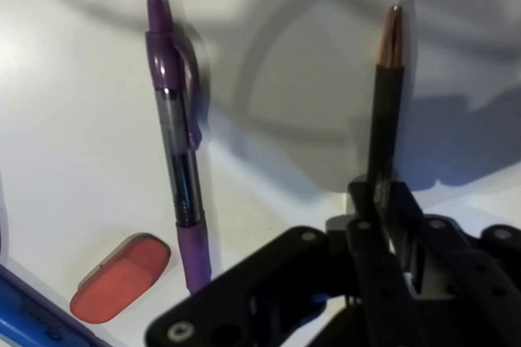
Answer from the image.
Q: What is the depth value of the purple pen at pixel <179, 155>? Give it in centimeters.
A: approximately 15.9 cm
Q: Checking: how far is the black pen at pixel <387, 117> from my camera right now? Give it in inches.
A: approximately 6.1 in
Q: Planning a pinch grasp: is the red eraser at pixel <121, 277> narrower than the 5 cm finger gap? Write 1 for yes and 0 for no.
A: 1
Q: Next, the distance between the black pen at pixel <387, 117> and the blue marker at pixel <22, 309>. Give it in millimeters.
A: approximately 198 mm
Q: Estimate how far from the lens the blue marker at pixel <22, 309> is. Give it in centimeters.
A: approximately 19.3 cm
